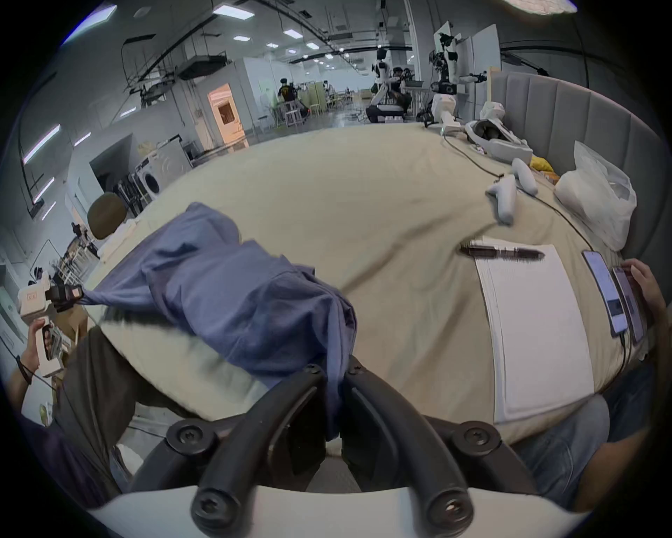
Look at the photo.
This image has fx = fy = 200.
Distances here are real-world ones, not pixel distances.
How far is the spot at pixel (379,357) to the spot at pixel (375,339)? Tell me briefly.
Close to 17 millimeters.
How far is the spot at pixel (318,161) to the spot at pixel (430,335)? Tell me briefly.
Close to 490 millimeters.
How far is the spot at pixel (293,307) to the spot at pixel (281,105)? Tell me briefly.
Close to 6875 millimeters.
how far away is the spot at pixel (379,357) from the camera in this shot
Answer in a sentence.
It's 153 millimeters away.
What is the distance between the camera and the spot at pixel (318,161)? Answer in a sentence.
I'd say 480 millimeters.
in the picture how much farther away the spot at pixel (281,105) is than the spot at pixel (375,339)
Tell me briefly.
4395 millimeters.
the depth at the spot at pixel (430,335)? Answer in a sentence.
The depth is 157 millimeters.
